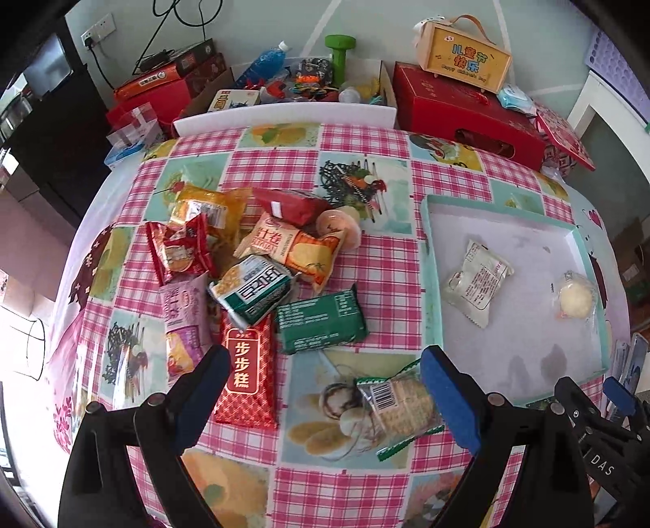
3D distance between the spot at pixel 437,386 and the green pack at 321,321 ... 12.8 cm
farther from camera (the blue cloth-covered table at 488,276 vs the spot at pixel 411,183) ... no blue cloth-covered table in view
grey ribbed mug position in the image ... no grey ribbed mug visible
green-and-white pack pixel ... 254,293
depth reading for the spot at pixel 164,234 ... 21.4 cm
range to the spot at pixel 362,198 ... 28.7 cm
